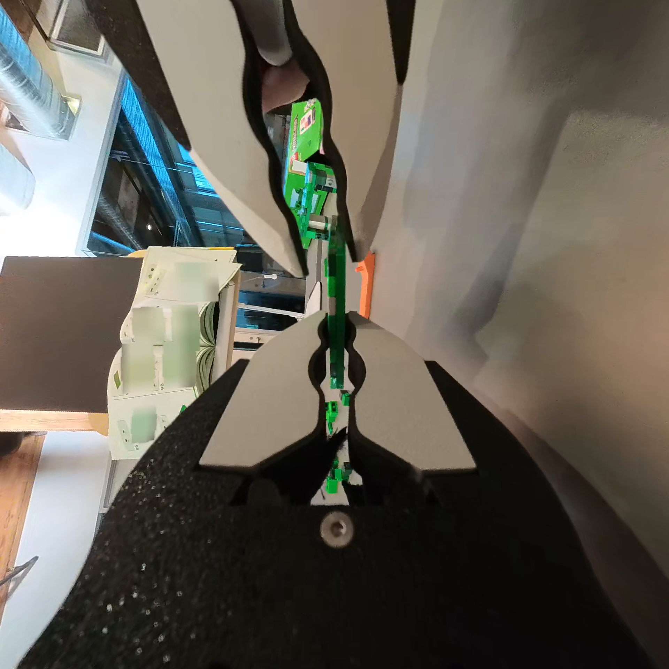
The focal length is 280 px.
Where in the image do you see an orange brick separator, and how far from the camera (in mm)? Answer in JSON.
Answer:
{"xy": [365, 286], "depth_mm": 259}

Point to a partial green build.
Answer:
[315, 195]

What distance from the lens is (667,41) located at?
2.80 inches

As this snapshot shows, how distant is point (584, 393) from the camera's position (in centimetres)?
8.3

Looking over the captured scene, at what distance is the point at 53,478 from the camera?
304.3cm

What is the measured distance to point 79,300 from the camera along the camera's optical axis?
519mm

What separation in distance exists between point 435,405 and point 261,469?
0.049m

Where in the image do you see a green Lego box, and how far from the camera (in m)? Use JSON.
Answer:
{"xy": [305, 137], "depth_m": 0.439}

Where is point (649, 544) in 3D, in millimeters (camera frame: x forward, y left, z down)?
(67, -75, 50)

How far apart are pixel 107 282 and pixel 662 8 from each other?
68.2 centimetres

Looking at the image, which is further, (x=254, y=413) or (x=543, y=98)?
(x=543, y=98)

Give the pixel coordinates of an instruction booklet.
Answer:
(163, 344)

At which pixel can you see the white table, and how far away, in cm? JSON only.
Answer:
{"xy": [507, 326], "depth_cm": 11.2}

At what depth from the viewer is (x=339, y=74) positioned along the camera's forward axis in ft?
0.273

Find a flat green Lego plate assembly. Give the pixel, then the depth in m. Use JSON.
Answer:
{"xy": [336, 290], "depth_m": 0.104}

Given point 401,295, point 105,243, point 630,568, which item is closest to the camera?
point 630,568

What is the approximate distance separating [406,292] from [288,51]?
13.8cm

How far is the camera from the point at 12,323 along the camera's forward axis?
1.685 ft

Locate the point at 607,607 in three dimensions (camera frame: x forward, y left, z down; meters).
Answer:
(0.044, -0.043, 0.043)

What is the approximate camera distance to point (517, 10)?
119mm

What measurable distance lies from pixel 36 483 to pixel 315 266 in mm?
4318

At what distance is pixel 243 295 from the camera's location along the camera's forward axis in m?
4.226

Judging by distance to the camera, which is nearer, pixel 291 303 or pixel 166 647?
pixel 166 647
